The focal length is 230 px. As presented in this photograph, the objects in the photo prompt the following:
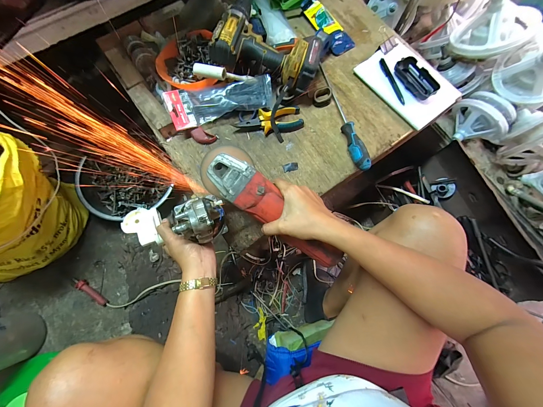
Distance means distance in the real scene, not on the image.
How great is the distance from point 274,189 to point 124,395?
0.34 meters

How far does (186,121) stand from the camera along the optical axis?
49.6cm

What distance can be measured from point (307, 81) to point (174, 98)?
0.28 m

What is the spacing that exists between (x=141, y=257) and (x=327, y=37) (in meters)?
0.82

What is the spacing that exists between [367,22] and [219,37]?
422 millimetres

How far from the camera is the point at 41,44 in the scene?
499mm

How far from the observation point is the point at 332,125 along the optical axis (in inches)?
21.13

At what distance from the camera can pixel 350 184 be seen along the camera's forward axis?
843 millimetres

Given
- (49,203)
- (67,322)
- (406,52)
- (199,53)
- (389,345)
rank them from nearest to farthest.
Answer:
(389,345)
(199,53)
(406,52)
(49,203)
(67,322)

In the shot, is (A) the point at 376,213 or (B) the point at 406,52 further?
(A) the point at 376,213

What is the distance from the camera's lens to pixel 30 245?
625 mm

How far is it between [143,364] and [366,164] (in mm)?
506

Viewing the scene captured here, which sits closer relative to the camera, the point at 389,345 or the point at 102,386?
the point at 102,386

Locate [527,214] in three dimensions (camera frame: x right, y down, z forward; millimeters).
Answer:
(714, 29, 651)

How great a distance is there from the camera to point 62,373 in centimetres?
28.2

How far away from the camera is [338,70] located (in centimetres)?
57.4

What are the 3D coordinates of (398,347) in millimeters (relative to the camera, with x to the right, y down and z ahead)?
(199, 225, 365)

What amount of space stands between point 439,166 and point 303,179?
1.618 ft

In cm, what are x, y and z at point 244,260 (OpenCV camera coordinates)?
(-9.0, 18.7, 77.3)

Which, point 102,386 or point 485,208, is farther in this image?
point 485,208

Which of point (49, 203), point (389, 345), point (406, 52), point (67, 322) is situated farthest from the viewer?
point (67, 322)

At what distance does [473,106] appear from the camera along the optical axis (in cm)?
62.7

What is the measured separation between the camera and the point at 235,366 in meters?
0.67
